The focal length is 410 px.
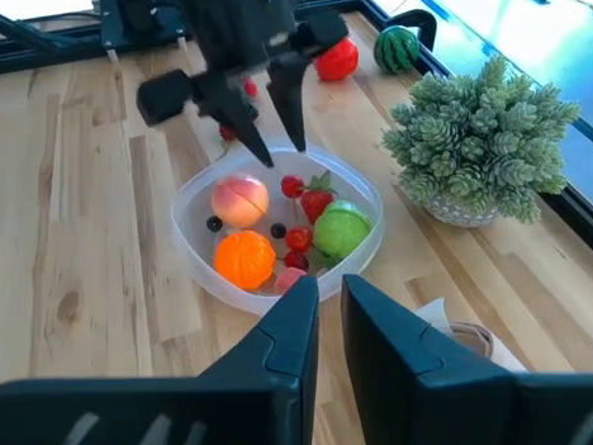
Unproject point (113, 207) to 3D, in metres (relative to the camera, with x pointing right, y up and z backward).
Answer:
(-0.203, 0.017, -0.454)

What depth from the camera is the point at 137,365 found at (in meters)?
0.335

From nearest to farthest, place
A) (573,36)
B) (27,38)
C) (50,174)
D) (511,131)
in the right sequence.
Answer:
(511,131)
(50,174)
(27,38)
(573,36)

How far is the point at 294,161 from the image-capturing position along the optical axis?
1.584 feet

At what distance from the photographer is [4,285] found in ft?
1.271

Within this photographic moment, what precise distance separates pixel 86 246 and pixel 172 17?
0.475m

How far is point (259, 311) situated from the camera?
0.358 m

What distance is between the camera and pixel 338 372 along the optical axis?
1.081 feet

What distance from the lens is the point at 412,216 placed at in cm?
44.9

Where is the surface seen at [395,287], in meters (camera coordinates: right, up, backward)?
(0.093, -0.060, -0.388)

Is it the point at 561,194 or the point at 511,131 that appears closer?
the point at 511,131

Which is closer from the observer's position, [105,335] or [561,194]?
[105,335]

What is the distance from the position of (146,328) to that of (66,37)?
1.878 ft

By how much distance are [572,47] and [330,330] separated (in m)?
3.094

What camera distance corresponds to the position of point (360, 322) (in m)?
0.085

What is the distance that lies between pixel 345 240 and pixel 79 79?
0.520 metres

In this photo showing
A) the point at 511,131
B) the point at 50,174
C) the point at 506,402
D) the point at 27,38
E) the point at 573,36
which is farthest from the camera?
the point at 573,36

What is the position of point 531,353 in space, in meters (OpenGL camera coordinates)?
(0.197, -0.110, -0.346)

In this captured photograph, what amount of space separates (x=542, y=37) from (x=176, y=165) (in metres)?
3.043

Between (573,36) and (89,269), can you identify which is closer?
(89,269)

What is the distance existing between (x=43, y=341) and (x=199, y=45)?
28.7 cm

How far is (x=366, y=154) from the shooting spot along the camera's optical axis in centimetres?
51.8

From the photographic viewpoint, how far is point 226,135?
0.522 metres
